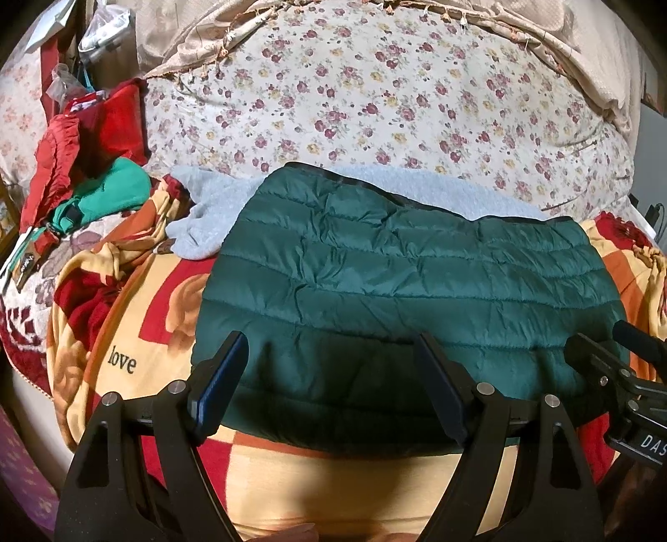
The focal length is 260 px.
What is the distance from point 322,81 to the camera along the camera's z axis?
17.20 inches

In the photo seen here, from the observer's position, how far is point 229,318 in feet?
0.526

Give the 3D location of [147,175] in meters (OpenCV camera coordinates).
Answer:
(-0.413, -0.221, 0.443)

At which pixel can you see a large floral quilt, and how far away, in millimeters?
(375, 109), 438 millimeters

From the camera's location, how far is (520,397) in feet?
0.395

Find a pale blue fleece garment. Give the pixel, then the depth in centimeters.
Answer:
[204,213], 43.9 centimeters

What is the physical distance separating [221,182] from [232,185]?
32 mm

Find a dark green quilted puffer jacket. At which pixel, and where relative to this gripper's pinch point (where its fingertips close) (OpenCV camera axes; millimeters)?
(400, 292), offset (51, -21, 49)

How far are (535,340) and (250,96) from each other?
663 mm

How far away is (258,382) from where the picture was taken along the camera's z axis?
0.471 feet

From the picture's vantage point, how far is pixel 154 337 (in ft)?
0.808

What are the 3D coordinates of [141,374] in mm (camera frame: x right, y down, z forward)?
(-206, 111, 209)

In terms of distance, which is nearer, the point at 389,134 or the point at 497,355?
the point at 497,355

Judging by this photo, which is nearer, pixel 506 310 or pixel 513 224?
pixel 506 310

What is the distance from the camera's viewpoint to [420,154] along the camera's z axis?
1.473 ft

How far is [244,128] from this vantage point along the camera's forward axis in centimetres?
49.1

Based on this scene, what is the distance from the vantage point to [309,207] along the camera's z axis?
0.236 m

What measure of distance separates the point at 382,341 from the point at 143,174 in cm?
58.9

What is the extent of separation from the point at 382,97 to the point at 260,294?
47.9cm

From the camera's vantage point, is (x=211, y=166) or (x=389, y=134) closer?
(x=389, y=134)
